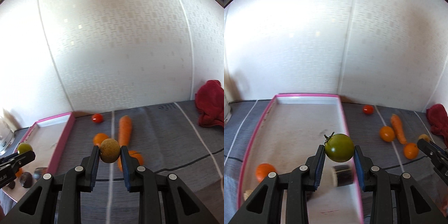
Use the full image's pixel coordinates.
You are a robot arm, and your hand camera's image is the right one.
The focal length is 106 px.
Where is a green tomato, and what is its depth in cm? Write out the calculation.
Location: (339, 147)
Edge pixels: (324, 147), (354, 147)
Span in the image = 354 - 324 = 30 px
Physical span ≈ 3.1 cm
Distance = focal length × physical span / span in the image = 106 × 3.1 / 30 = 11.0 cm
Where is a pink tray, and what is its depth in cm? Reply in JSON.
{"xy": [308, 94], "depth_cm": 27.9}
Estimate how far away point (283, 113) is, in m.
0.250
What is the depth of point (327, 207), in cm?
12.0
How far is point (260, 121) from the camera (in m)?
0.187
